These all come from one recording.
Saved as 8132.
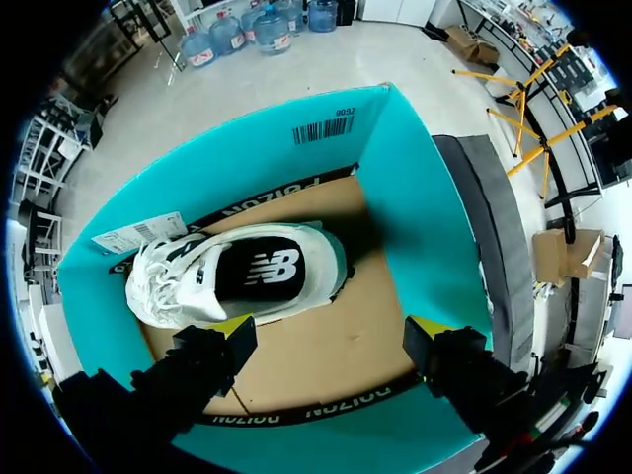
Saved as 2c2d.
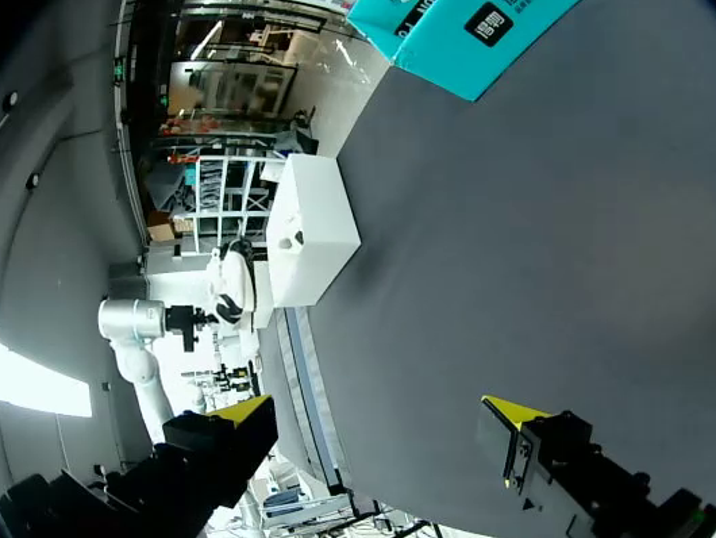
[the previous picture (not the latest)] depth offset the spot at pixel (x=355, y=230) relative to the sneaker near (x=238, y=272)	1.9 in.
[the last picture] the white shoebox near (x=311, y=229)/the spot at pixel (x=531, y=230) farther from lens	The white shoebox near (x=311, y=229).
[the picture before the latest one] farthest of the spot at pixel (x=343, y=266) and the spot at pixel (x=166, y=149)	The spot at pixel (x=166, y=149).
